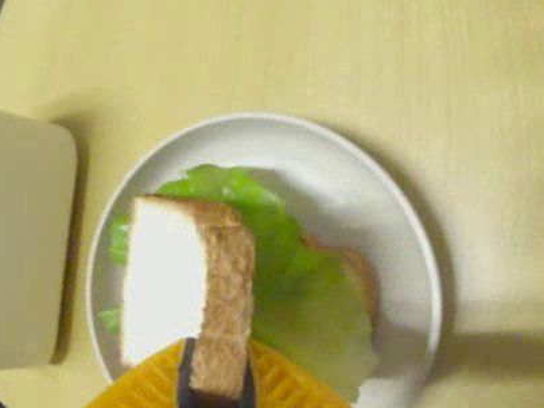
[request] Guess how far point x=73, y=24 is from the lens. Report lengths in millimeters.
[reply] 394 mm
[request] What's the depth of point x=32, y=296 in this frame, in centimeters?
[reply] 29.6 cm
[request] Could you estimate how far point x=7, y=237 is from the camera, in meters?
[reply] 0.275 m
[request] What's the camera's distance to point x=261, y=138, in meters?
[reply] 0.230 m
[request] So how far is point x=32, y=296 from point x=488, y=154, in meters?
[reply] 0.321 m
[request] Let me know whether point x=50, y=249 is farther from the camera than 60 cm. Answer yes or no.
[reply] No
